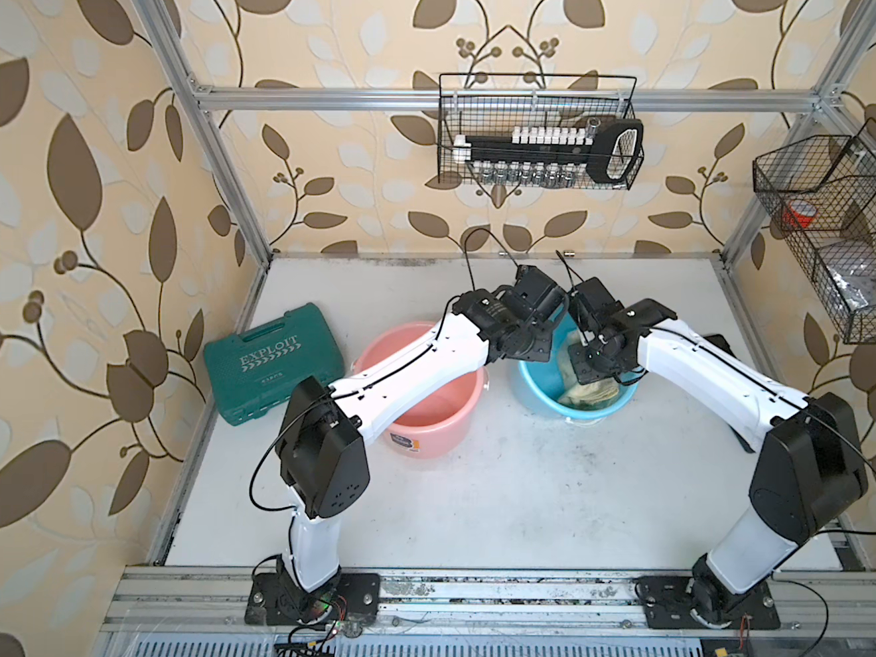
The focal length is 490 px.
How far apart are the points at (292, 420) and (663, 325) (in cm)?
44.3
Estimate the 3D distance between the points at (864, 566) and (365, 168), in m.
1.186
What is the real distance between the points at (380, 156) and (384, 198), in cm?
11.0
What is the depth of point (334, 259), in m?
1.234
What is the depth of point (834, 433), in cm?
45.0
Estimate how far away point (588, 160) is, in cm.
86.5
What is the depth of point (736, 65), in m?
0.905
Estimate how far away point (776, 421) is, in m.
0.469
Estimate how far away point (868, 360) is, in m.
0.882
